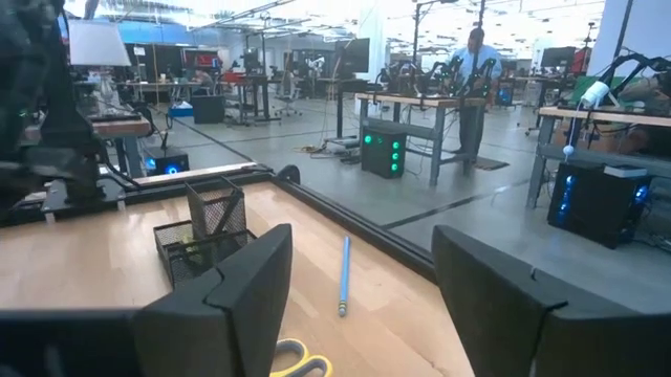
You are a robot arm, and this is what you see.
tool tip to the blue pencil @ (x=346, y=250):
0.396 m.
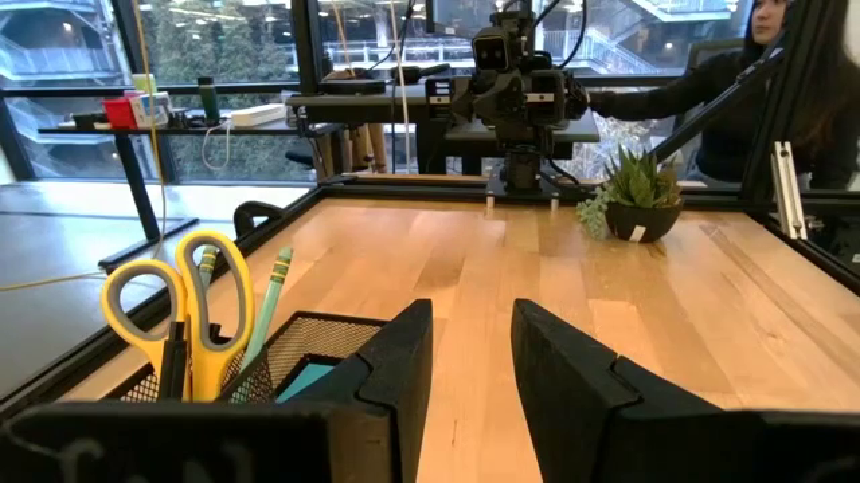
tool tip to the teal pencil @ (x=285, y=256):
0.165 m.
